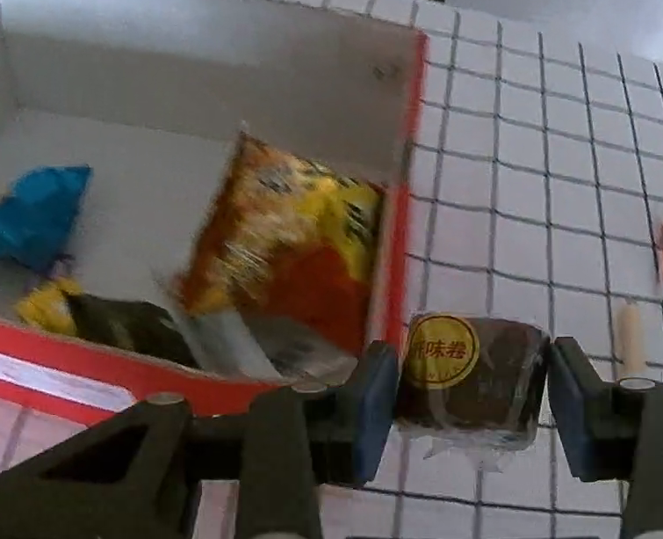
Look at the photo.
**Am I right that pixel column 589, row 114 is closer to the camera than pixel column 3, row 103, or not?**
no

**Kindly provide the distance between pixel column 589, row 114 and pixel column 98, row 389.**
401 millimeters

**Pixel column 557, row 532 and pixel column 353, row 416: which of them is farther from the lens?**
pixel column 557, row 532

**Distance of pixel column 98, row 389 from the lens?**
246 millimeters

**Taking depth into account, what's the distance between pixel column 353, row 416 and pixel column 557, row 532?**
234 millimeters

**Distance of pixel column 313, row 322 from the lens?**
287 millimeters

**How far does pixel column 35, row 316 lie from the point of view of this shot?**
278 millimeters

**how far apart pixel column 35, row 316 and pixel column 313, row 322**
128 millimeters

